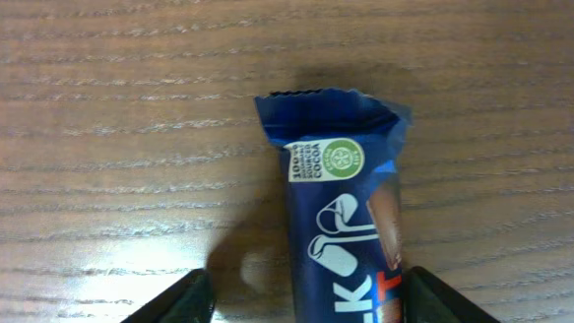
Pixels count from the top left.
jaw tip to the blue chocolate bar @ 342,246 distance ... 3 centimeters
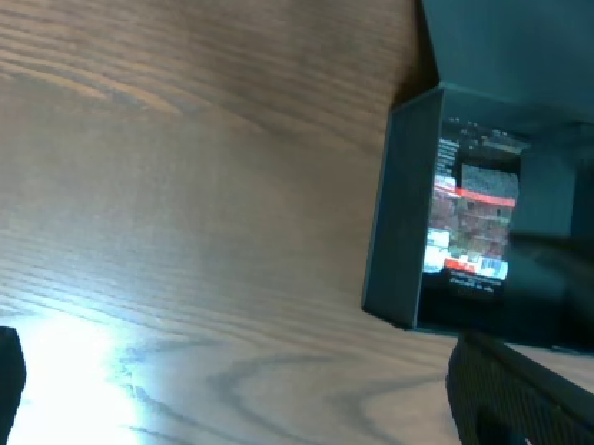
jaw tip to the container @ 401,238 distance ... 30 centimeters
